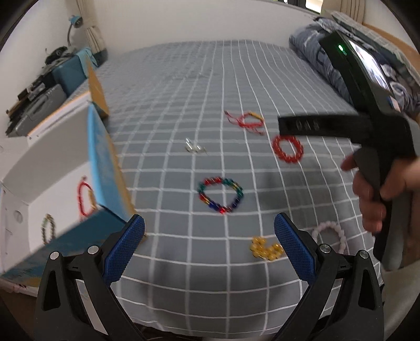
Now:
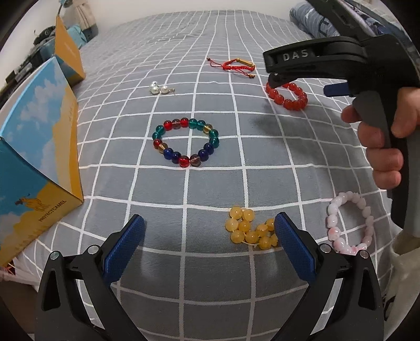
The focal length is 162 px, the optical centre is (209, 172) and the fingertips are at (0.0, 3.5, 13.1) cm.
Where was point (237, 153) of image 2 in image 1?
[255, 202]
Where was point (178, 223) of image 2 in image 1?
[223, 249]
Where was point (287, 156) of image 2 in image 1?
[286, 202]
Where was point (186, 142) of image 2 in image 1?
[222, 196]
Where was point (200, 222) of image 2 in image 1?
[236, 247]
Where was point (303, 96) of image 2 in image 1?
[300, 149]
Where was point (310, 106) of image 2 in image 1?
[304, 156]
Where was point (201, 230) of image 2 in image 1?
[237, 251]
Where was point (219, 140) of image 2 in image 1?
[244, 194]
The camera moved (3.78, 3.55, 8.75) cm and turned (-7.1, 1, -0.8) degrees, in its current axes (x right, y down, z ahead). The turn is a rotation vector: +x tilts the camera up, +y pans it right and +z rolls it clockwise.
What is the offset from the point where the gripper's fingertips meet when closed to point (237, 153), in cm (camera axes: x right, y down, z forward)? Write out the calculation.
Match in image 1: (255, 202)
Lens distortion: too large to triangulate
Depth by eye ≈ 15.0 cm
Right of the camera = (x − centre x) × depth / focal length = (237 − 209) × 15.0 / 162 = 2.6 cm
Down from the camera = (y − centre y) × depth / focal length = (153 − 172) × 15.0 / 162 = -1.8 cm
Offset = (right, down, depth) − fingertips = (2.6, -1.8, 15.0) − (0.0, 3.5, 13.1) = (2.6, -5.3, 1.9) cm
Between the fingers? no
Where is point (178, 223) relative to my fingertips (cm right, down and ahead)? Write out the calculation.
Match in image 1: (223, 249)
Lens distortion: too large to triangulate
Depth by eye ≈ 11.7 cm
Right of the camera ≈ -2.4 cm
Down from the camera ≈ 3.9 cm
Offset = (right, down, depth) − fingertips = (-2.4, 3.9, 11.7) − (0.0, 3.5, 13.1) = (-2.4, 0.4, -1.4) cm
Between the fingers? maybe
